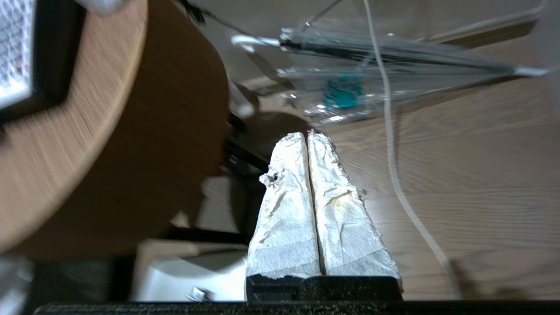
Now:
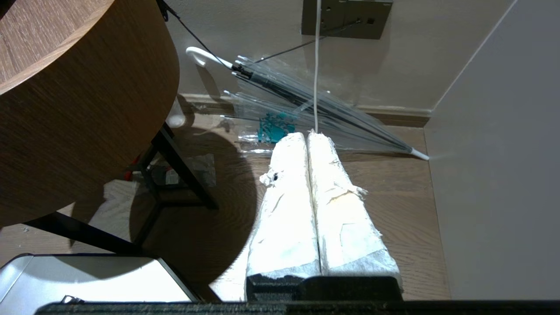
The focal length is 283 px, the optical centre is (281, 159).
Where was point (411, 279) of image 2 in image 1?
[540, 224]
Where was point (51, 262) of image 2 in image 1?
[181, 264]
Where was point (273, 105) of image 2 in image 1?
[332, 69]
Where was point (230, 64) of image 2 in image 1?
[276, 42]
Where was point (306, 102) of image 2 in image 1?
[367, 54]
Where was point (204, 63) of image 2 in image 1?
[252, 49]
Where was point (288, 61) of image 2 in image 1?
[337, 16]
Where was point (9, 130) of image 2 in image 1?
[105, 187]
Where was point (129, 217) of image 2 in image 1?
[230, 209]
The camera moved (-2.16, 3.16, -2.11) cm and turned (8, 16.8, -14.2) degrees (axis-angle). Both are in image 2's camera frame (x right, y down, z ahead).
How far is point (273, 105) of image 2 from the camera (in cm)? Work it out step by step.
Same point in image 1: (332, 69)
Lens distortion: small
Without the rotation = (332, 69) rotated by (-8, -16.8, 14.2) degrees = (264, 116)
Disparity in y = 116 - 105 = 11 px
Pixels from centre = 116 - 159 = -43 px
Depth = (focal length * move down - pixels from centre * move ahead) / disparity = (283 * 3.16 - (-43) * (-2.11)) / 11 = (894.28 - 90.73) / 11 = 803.55 / 11 = 73.0 cm
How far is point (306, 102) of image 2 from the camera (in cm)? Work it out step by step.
Same point in image 1: (367, 54)
Lens distortion: small
Without the rotation = (367, 54) rotated by (-8, -16.8, 14.2) degrees = (297, 113)
Disparity in y = 113 - 102 = 11 px
Pixels from centre = 113 - 159 = -46 px
Depth = (focal length * move down - pixels from centre * move ahead) / disparity = (283 * 3.16 - (-46) * (-2.11)) / 11 = (894.28 - 97.06) / 11 = 797.22 / 11 = 72.5 cm
